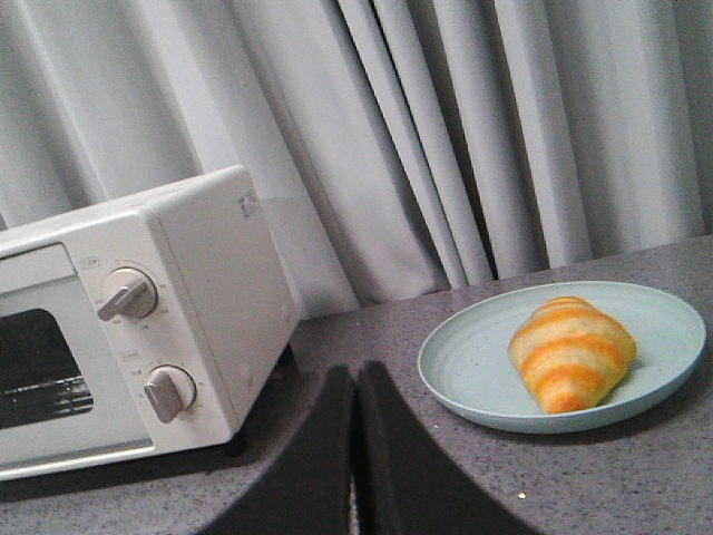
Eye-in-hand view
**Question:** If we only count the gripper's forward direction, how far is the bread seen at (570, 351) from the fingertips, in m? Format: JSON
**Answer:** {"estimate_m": 0.214}

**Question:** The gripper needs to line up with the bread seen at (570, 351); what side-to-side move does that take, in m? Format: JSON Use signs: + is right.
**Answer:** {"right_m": 0.140}

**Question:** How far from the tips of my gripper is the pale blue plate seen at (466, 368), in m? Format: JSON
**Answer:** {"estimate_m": 0.354}

